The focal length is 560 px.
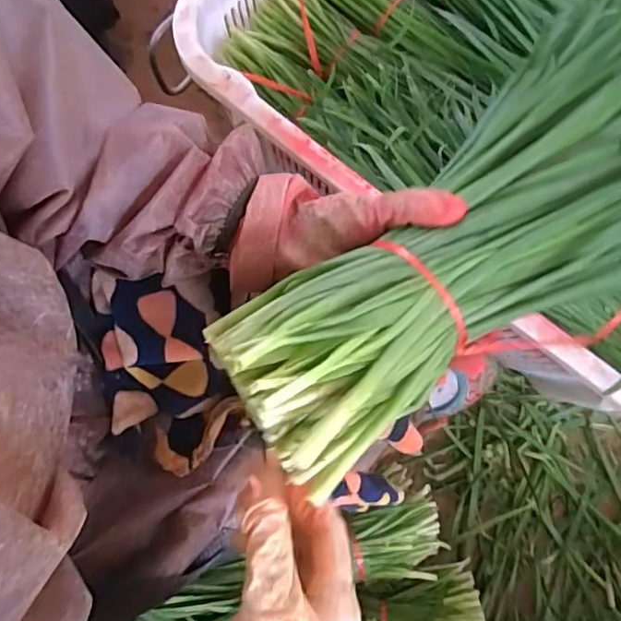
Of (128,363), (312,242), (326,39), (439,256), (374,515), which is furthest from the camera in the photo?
(374,515)

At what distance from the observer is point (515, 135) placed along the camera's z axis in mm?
318

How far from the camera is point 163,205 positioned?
0.985ft

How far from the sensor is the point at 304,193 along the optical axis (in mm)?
343

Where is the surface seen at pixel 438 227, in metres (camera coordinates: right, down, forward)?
(0.070, -0.047, 0.299)

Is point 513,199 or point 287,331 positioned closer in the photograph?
point 287,331

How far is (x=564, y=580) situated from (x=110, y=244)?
78.2cm

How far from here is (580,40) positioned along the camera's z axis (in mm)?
360

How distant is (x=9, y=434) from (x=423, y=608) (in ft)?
2.053

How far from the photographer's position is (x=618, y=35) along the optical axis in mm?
334

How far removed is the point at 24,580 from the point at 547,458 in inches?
30.19

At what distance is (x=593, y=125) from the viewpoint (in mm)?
311

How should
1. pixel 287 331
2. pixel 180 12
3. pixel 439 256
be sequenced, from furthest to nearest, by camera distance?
pixel 180 12
pixel 439 256
pixel 287 331

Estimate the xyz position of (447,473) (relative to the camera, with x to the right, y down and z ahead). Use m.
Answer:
(0.193, 0.221, 0.812)

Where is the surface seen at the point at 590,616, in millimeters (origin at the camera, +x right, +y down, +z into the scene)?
(375, 401, 798)

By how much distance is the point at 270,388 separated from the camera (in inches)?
9.88

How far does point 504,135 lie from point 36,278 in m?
0.266

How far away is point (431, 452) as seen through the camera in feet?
2.696

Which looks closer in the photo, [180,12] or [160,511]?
[160,511]

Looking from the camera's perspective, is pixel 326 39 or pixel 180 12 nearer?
pixel 180 12

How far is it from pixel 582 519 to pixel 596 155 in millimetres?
654

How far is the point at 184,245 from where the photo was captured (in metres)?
0.317

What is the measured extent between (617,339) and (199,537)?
0.392 metres
